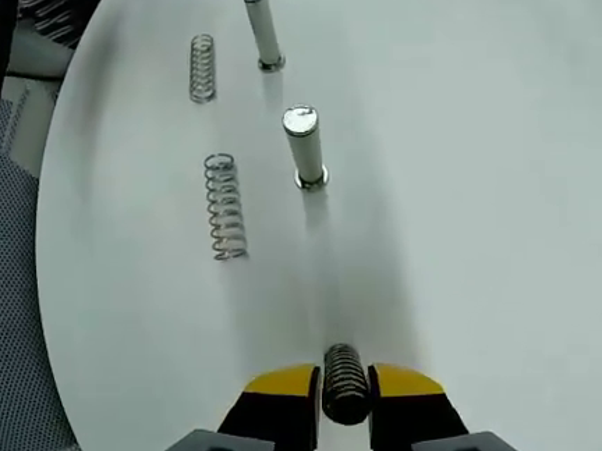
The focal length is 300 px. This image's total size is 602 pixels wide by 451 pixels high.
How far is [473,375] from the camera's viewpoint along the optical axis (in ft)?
0.384

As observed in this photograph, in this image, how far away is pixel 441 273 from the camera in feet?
0.426

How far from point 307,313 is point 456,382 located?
0.084 meters

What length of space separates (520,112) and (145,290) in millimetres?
252

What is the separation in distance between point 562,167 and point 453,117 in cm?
8.6

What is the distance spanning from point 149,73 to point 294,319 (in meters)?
0.195

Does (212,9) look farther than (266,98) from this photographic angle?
Yes

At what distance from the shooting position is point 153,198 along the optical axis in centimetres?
15.3

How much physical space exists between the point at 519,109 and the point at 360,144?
0.116 metres

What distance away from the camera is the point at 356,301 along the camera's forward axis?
13.2 cm

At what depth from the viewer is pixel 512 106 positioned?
145 mm

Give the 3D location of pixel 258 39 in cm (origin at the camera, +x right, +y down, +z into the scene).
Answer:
(-2.6, -10.3, 14.0)

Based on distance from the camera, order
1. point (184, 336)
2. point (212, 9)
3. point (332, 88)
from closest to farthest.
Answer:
point (184, 336) < point (332, 88) < point (212, 9)

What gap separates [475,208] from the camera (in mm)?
135

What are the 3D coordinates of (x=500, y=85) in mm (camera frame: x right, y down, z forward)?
(130, -98, 149)

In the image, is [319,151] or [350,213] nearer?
[319,151]

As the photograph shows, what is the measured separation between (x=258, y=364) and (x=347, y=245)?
0.072m

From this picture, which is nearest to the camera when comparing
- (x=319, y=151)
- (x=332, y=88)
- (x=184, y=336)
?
(x=319, y=151)

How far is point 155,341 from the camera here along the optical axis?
137 millimetres

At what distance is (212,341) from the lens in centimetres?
13.4

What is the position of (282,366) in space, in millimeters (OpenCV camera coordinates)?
(-10, 67, 129)

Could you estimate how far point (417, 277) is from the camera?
13.1 centimetres

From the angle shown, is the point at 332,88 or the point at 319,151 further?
the point at 332,88
